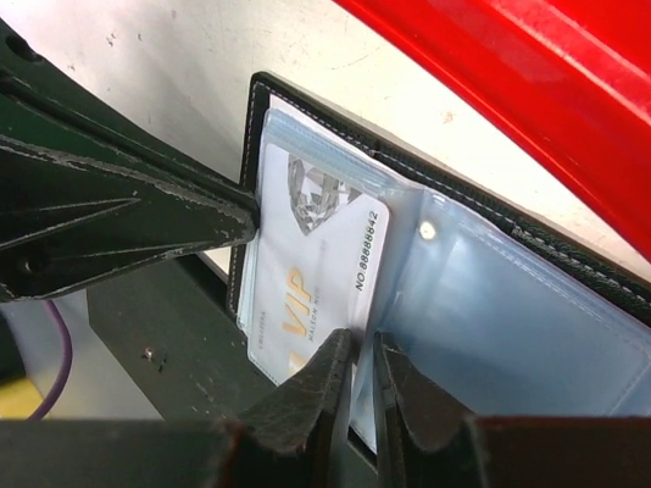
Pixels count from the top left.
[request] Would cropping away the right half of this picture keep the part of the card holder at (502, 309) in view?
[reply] No.
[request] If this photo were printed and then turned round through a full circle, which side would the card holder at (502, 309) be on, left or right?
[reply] Right.
